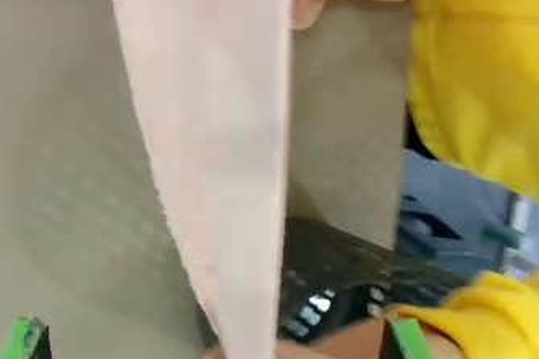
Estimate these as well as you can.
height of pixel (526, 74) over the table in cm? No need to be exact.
17 centimeters.
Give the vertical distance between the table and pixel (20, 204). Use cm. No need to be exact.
0 centimeters.
